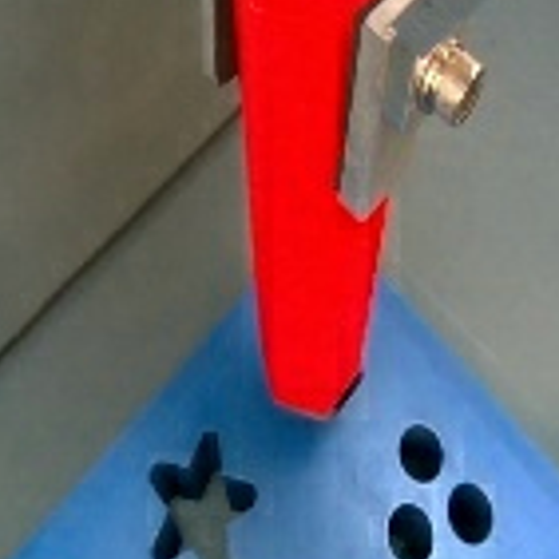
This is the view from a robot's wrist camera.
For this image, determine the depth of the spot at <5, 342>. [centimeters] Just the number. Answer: 33.6
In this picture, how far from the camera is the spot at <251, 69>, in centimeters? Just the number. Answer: 13.1
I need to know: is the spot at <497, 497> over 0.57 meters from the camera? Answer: no
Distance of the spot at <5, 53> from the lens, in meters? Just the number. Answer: 0.316
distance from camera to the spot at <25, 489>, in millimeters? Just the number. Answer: 316
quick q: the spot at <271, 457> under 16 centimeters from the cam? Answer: no
